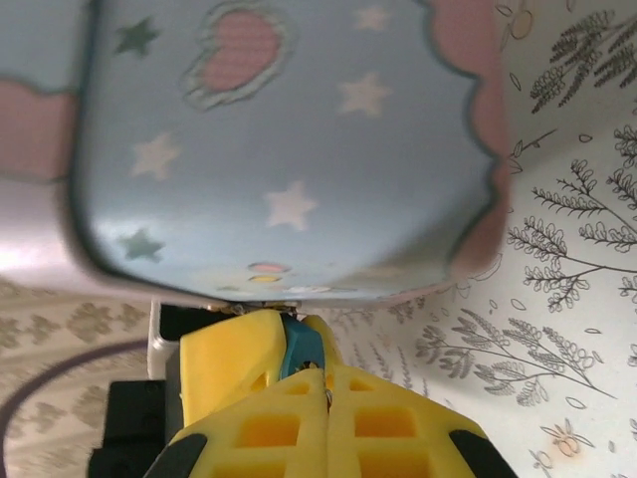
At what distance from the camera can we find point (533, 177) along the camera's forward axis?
5.40 inches

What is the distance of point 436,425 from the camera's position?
0.064m

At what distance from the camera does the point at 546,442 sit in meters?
0.142

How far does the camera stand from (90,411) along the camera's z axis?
648 mm

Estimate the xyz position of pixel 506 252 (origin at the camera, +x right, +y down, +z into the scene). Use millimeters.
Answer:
(73, 5, 153)

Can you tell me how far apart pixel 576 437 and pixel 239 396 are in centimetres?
11.5

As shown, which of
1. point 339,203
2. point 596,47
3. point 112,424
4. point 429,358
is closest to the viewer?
point 339,203

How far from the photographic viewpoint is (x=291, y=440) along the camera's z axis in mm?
72

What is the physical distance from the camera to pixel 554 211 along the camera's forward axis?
5.15 inches

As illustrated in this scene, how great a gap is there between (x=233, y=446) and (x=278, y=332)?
50mm

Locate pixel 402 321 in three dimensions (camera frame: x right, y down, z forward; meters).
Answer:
(0.049, 0.050, 0.234)

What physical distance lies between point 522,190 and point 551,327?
5.0 cm

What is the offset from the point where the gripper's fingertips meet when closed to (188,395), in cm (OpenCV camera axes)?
(-3.9, 0.9, 1.6)

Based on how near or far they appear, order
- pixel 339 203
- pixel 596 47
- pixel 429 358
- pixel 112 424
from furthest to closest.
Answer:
1. pixel 429 358
2. pixel 112 424
3. pixel 596 47
4. pixel 339 203

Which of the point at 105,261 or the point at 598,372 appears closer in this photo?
the point at 105,261

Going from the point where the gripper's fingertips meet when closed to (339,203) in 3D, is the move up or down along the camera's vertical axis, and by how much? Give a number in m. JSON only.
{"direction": "up", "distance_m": 0.040}

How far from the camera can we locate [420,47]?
5.1 cm

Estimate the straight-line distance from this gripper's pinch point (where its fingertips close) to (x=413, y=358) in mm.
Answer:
146

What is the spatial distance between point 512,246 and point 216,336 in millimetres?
113

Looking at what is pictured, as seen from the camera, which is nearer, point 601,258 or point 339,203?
point 339,203

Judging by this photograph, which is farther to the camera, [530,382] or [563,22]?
[530,382]

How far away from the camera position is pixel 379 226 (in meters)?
0.054

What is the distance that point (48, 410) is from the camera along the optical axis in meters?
0.630

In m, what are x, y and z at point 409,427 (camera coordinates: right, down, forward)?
(0.016, 0.034, 0.069)

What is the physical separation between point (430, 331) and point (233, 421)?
158 millimetres

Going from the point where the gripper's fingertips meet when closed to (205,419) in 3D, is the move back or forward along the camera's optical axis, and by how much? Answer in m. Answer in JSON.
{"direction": "back", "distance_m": 0.025}

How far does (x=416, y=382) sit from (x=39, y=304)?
2.221 ft
